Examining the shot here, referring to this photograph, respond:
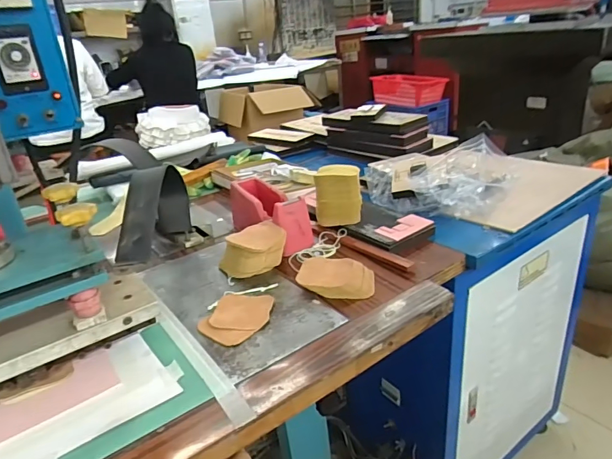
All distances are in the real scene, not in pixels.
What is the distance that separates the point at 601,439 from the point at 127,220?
4.681ft

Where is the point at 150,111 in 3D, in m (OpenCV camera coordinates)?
(-0.824, -0.625, 2.337)

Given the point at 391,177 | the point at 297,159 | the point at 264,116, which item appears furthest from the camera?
the point at 264,116

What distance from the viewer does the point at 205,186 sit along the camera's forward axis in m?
1.12

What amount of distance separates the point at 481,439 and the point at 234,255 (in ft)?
2.36

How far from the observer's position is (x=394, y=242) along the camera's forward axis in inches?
28.44

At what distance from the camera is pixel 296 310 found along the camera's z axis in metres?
0.61

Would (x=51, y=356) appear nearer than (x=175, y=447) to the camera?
No

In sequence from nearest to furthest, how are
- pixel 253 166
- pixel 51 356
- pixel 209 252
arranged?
pixel 51 356 → pixel 209 252 → pixel 253 166

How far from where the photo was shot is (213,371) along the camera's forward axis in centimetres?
51.6

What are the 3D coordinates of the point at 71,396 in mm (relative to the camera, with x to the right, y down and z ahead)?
(-265, 190, 501)

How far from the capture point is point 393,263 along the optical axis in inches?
27.29

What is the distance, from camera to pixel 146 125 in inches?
93.23

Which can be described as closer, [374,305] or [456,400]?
[374,305]

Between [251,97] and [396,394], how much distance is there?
71.58 inches

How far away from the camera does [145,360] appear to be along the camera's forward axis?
1.791 feet

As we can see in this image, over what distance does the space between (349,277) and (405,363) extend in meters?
0.37

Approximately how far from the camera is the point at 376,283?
25.90 inches

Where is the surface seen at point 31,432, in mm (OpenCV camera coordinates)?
(-284, 210, 457)

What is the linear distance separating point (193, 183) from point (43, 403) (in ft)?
2.26

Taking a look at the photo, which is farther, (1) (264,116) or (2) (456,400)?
(1) (264,116)

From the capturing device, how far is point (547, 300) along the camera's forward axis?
3.248 feet

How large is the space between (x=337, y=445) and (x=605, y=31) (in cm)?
162.6
